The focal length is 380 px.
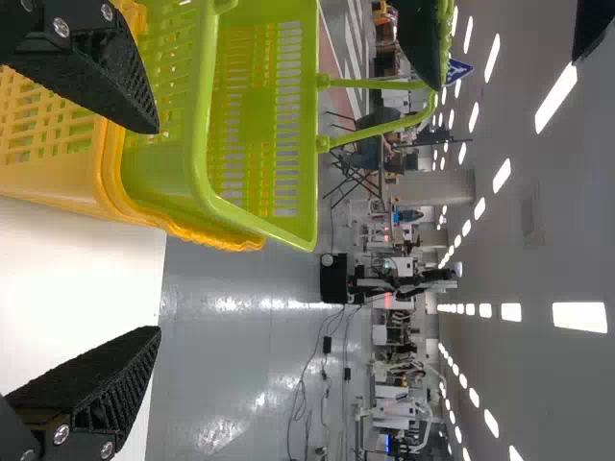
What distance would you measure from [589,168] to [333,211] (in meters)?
2.905

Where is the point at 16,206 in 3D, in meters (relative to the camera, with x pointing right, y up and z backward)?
(-0.281, 0.021, -0.357)

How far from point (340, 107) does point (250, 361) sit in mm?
4404

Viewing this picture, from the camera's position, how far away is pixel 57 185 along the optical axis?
255 mm

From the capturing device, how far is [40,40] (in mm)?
112

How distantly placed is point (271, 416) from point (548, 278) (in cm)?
361.1

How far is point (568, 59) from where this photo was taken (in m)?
3.901

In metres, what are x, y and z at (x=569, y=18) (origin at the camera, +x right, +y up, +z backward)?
(2.641, 2.157, -3.851)

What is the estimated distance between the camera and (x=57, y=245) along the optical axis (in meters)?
0.401

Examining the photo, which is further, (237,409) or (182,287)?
(237,409)

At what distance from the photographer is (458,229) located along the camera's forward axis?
26.722 ft

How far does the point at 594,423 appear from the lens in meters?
3.497

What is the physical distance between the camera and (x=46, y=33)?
0.111 metres

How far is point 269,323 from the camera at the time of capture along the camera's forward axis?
2.903 m

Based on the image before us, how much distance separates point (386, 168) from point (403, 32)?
4.594 meters

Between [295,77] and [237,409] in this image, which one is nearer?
[295,77]

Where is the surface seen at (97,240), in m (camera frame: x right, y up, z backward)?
(-0.258, -0.015, -0.454)

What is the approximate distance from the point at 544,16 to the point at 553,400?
4.511 m

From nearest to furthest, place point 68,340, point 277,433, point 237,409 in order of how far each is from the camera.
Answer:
point 68,340
point 237,409
point 277,433

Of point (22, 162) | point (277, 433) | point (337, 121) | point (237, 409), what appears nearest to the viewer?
point (22, 162)

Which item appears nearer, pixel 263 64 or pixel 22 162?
pixel 22 162

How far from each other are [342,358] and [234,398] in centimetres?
355.8

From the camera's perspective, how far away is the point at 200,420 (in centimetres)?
196.1
